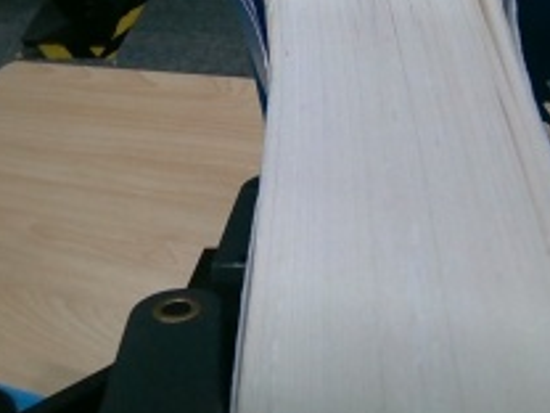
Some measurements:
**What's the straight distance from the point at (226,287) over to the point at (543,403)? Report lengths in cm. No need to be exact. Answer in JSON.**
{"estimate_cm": 4}

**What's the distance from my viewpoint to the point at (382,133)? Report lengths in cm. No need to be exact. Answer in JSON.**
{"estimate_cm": 8}

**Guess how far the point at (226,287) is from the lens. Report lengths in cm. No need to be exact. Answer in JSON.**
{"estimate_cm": 8}

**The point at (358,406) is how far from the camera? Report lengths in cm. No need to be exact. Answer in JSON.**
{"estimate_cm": 6}

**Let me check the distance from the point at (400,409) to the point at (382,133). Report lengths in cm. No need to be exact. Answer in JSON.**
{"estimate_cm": 4}

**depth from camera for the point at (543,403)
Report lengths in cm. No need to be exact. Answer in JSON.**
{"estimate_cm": 6}

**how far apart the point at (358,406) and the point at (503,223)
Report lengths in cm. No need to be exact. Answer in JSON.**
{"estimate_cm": 3}

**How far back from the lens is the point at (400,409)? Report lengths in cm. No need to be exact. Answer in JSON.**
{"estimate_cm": 6}

